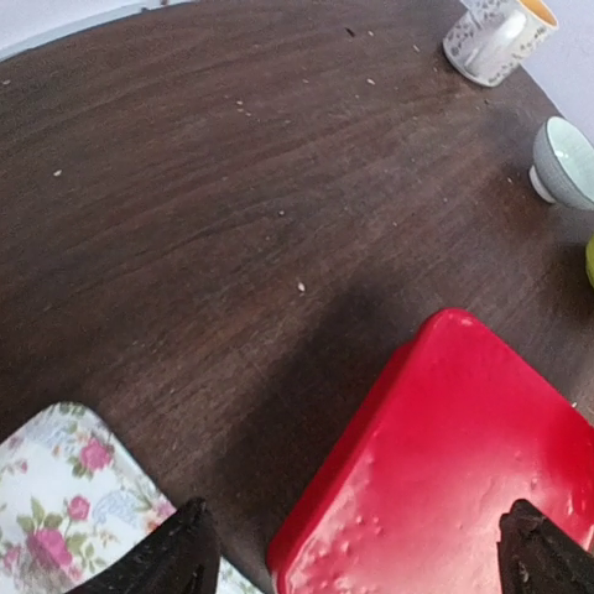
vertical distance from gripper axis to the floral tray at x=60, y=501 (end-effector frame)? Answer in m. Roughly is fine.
Down: 0.07 meters
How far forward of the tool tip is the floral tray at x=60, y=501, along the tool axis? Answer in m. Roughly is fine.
0.04 meters
